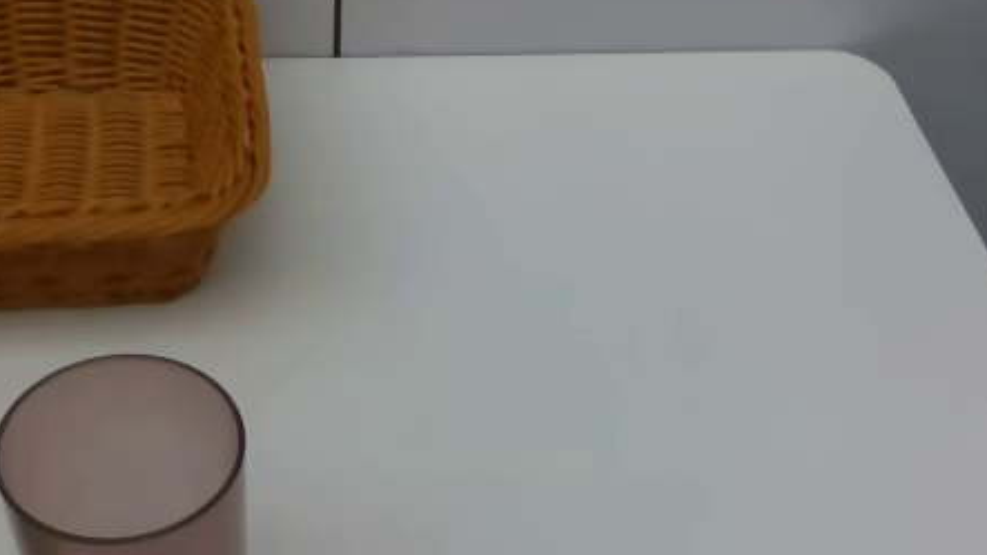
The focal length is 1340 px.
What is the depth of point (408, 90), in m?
0.679
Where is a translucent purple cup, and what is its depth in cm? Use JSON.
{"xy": [116, 460], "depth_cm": 40.8}
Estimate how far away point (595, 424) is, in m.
0.513
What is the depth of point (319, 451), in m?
0.504
